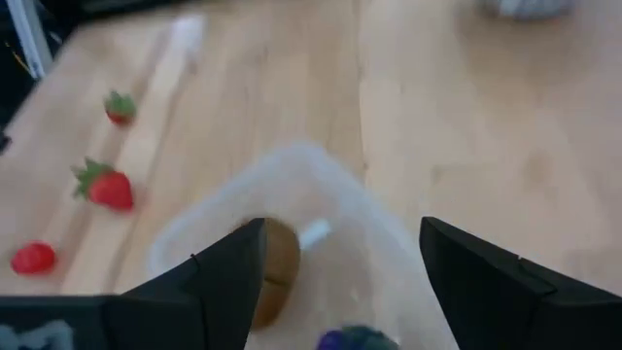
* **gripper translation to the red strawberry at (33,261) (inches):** left 8.9, down 3.5, forward 4.2
